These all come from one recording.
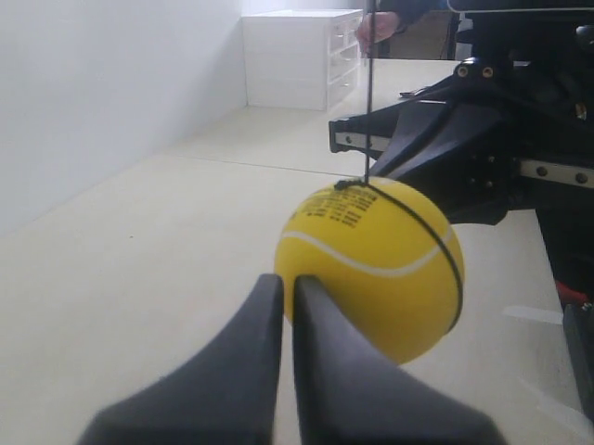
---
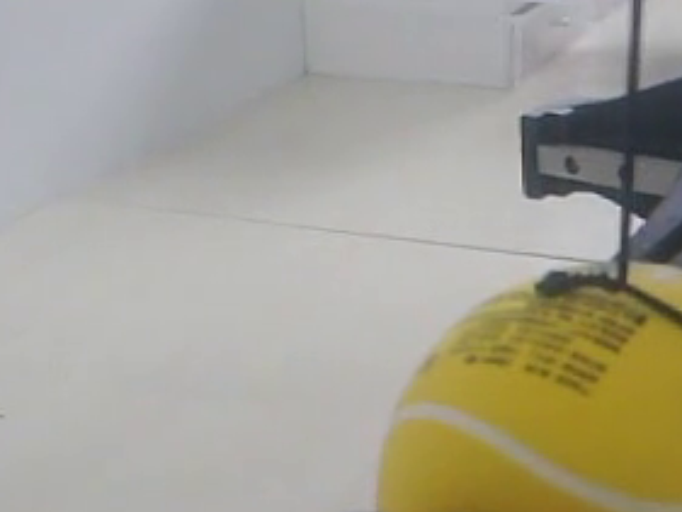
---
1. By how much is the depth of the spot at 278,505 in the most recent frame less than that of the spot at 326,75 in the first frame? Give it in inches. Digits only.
21.5
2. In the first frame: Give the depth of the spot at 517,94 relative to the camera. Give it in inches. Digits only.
9.6
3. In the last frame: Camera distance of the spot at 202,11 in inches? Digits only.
40.9
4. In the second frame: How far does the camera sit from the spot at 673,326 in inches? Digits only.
5.4
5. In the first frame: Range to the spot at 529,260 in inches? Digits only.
21.2
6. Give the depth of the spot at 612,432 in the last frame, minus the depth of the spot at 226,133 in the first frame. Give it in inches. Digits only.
-34.6
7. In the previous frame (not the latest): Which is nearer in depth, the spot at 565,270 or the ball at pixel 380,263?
ball at pixel 380,263
